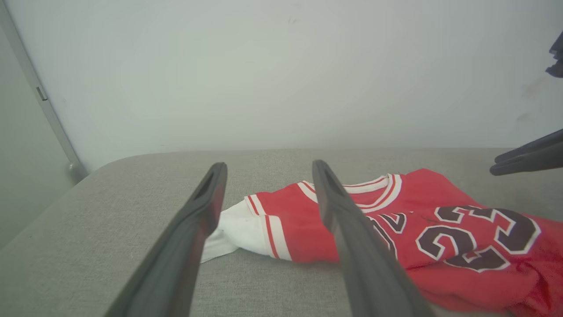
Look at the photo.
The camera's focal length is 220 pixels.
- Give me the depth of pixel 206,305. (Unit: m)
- About 0.190 meters
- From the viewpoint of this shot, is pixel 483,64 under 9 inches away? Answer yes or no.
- No
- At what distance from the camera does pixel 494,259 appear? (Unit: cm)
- About 17.9 centimeters
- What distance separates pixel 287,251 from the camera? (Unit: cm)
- About 20.1 centimeters
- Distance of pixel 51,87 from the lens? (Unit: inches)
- About 21.0 inches
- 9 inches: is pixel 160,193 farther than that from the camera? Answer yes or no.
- Yes
